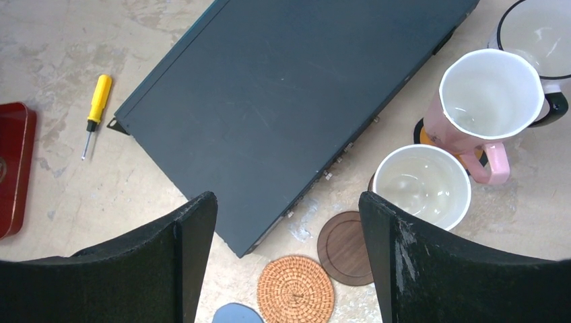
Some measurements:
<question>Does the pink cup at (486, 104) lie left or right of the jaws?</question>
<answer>right</answer>
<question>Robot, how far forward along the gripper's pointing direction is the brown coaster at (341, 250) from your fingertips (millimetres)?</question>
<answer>63 mm</answer>
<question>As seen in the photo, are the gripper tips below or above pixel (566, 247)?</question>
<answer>above</answer>
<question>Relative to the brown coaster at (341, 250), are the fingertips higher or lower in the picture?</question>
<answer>higher</answer>
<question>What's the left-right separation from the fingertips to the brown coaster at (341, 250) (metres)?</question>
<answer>right: 0.064 m</answer>
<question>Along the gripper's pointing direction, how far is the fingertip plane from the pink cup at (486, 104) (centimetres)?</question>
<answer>15.2 cm</answer>
